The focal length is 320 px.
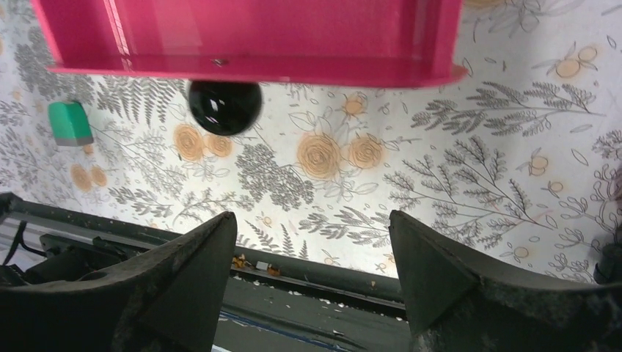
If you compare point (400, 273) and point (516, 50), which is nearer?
point (400, 273)

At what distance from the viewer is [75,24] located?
14.8 centimetres

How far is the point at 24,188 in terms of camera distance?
1.648ft

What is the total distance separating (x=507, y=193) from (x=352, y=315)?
0.185 m

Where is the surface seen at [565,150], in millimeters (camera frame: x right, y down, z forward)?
(164, -19, 204)

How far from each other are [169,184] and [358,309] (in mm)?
249

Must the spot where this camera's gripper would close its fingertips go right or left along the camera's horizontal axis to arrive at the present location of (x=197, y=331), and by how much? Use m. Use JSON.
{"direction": "left", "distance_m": 0.037}

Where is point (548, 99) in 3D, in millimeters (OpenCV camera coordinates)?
(149, -51, 199)

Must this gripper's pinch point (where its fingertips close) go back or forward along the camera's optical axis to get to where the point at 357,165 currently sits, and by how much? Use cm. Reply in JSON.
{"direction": "forward", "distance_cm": 11.5}

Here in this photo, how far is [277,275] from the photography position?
0.365 m

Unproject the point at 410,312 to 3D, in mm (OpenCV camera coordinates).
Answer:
(36, 50, 119)

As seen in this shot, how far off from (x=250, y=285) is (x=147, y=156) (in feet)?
0.624

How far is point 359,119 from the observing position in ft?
0.826

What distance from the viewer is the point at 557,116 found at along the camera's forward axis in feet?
0.656

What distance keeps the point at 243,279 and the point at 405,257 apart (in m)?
0.281

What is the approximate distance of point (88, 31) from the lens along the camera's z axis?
154 millimetres

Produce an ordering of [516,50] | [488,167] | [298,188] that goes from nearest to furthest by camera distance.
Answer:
1. [516,50]
2. [488,167]
3. [298,188]

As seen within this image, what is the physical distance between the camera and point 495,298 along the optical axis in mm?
63

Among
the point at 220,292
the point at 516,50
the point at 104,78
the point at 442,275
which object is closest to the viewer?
the point at 442,275

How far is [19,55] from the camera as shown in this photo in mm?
398

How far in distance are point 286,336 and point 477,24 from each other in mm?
349

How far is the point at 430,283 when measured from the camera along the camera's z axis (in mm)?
98

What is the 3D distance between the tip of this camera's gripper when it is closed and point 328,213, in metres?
0.142

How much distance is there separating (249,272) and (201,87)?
0.954 feet

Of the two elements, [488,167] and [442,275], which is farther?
[488,167]

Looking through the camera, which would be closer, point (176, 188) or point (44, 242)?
point (176, 188)

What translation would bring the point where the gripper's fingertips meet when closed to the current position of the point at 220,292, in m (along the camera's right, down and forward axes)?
(-0.036, 0.026, -0.025)
